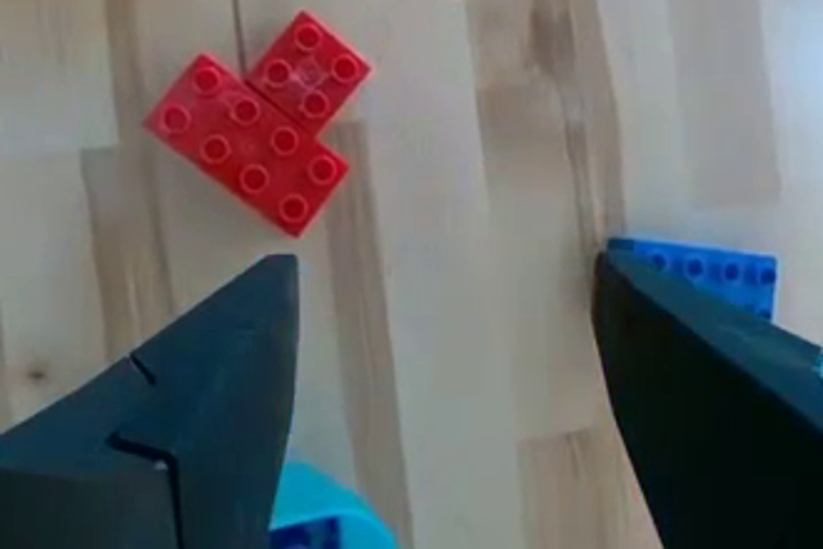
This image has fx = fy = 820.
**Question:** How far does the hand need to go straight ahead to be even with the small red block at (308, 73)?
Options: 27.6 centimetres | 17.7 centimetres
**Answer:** 17.7 centimetres

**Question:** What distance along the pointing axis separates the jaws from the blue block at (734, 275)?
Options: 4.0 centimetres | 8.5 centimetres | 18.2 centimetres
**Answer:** 18.2 centimetres

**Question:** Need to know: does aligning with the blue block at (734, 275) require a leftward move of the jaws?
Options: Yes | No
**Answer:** No

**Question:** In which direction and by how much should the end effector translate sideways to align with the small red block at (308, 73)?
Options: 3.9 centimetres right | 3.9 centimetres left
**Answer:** 3.9 centimetres left

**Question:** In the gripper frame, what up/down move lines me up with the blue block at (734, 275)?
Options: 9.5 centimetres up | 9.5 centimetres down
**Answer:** 9.5 centimetres down

